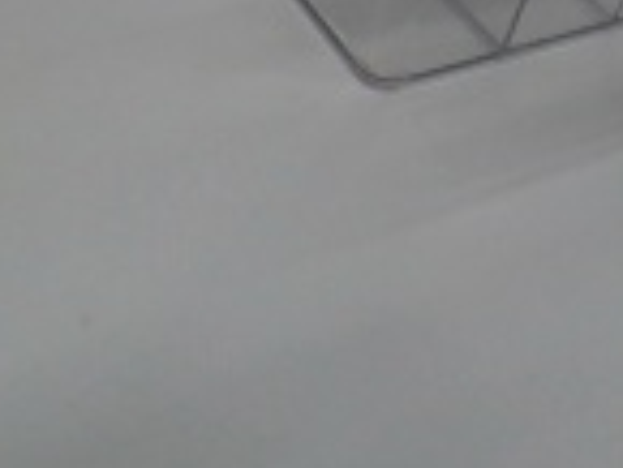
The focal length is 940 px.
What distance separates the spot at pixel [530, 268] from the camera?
218 millimeters, roughly.
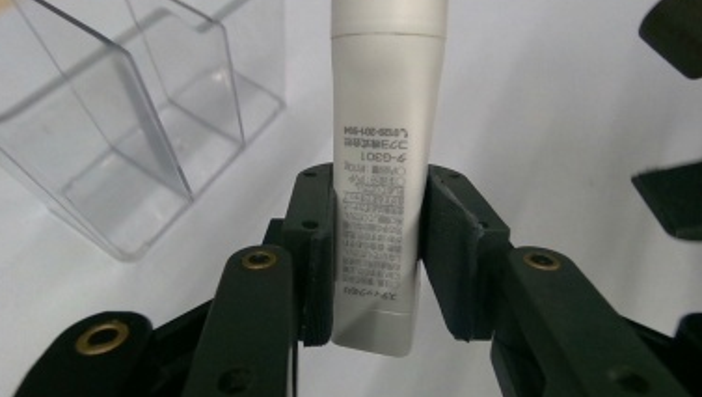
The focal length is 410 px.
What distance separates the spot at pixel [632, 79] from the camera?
304 millimeters, roughly.
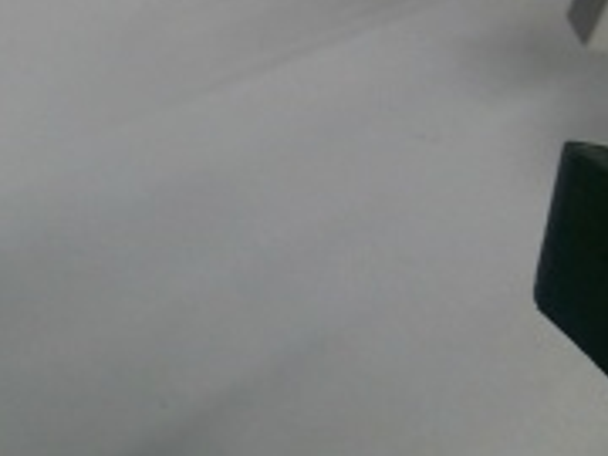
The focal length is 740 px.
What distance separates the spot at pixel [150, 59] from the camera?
210 millimeters, roughly.
